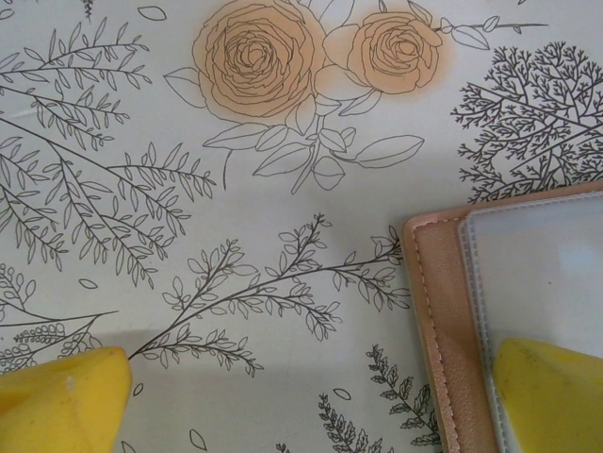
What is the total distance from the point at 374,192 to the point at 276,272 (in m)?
0.037

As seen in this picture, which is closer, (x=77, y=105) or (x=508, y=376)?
(x=508, y=376)

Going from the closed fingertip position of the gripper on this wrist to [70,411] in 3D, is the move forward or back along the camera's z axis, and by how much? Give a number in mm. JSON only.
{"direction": "back", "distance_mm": 20}

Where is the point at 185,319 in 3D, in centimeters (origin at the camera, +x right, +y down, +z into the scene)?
(-3.4, 2.7, 10.6)

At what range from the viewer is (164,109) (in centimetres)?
11.0

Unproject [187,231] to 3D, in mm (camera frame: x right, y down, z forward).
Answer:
(-34, 1, 107)

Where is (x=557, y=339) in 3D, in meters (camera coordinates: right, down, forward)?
(0.071, 0.031, 0.102)

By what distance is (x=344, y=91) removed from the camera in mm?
109

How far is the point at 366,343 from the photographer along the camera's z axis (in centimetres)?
10.4

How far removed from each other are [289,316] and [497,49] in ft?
0.328

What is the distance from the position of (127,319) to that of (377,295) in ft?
0.238

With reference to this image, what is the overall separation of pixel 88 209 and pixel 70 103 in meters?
0.034

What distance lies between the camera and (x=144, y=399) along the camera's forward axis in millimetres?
104

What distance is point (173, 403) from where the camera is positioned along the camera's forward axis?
10.4cm

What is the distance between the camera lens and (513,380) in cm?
8.5

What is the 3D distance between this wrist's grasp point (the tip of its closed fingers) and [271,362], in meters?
0.016

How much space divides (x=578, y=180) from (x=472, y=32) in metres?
0.053

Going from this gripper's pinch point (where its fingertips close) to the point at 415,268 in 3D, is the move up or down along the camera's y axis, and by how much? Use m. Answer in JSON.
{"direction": "up", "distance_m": 0.023}

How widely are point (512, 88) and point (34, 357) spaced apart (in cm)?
16.1

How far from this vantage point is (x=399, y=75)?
10.9 cm

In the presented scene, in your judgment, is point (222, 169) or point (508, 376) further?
point (222, 169)

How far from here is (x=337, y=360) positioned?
10.3cm

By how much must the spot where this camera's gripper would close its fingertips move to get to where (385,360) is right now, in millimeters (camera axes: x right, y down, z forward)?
(21, 3, 9)

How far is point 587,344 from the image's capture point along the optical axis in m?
0.101
